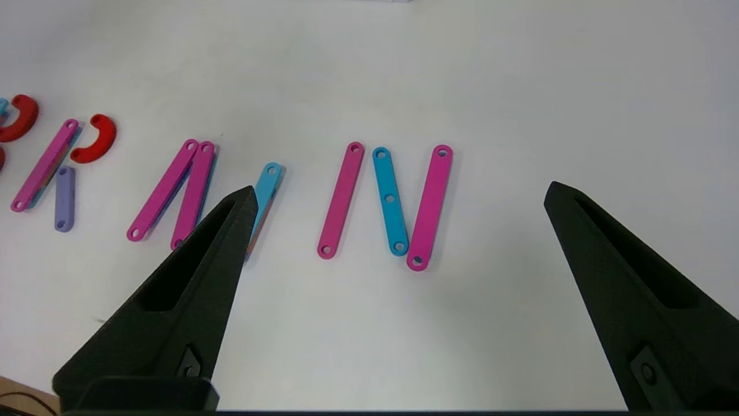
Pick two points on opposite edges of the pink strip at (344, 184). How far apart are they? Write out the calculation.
True size ≈ 12.7 cm
Opposite edges: (324, 258), (357, 142)
Size in pixels = √((357 - 324)² + (258 - 142)²) = 121 px
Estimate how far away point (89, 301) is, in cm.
38.7
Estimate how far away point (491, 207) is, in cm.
35.4
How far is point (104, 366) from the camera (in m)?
0.07
